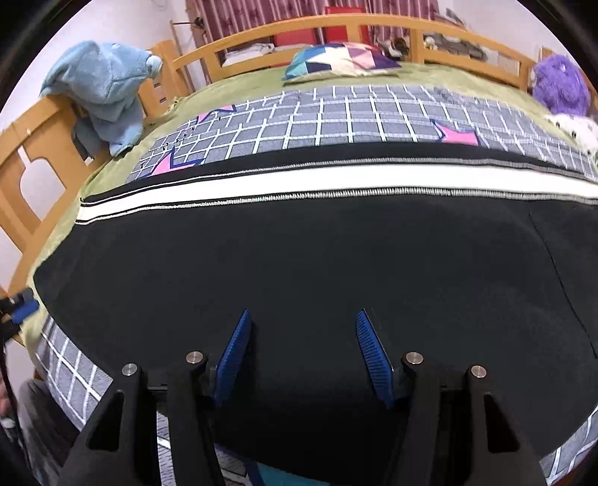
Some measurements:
Which is nearer in depth, pixel (369, 219) or pixel (213, 319)? Answer in a sentence.
Answer:
Pixel (213, 319) is nearer.
How far does pixel (172, 126) lie from the point of view of this shot (cm)? Tell me briefly.
Answer:
Roughly 57.0 cm.
Where in the image do you see the black pants, and how far from the camera (in cm)?
Answer:
(298, 261), 15.1 cm
What is the depth value of the grid-patterned quilt at (336, 111) (cm)? Answer in a sentence.
Answer:
The depth is 32.2 cm.
